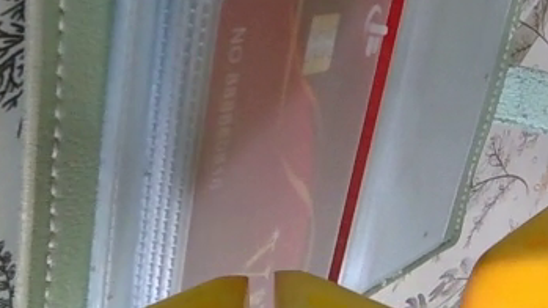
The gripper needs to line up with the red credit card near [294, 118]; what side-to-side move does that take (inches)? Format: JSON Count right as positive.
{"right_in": 0.2}
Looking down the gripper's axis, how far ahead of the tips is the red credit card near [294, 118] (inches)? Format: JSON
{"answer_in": 1.1}
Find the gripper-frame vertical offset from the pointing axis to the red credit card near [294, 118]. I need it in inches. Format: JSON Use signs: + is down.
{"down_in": -0.7}
